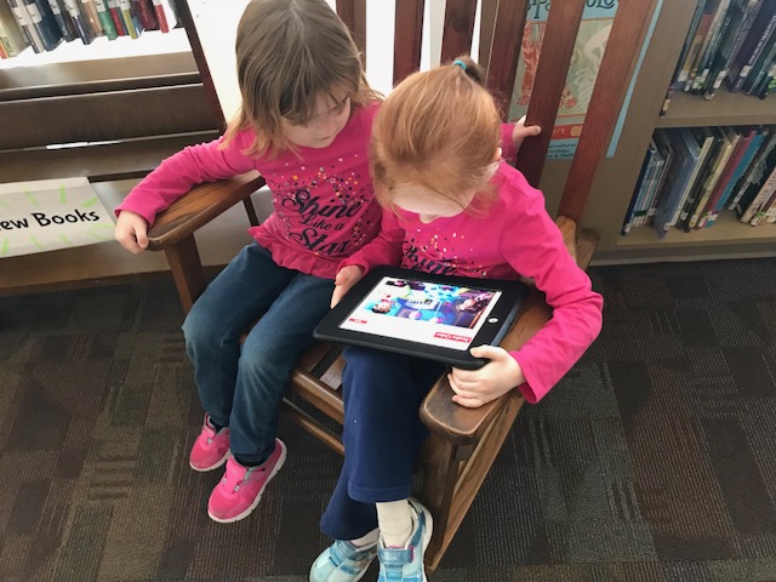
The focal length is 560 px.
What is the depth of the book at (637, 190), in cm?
135.8
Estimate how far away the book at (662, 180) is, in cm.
132.9
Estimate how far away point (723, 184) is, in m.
1.324
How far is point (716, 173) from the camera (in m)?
1.287
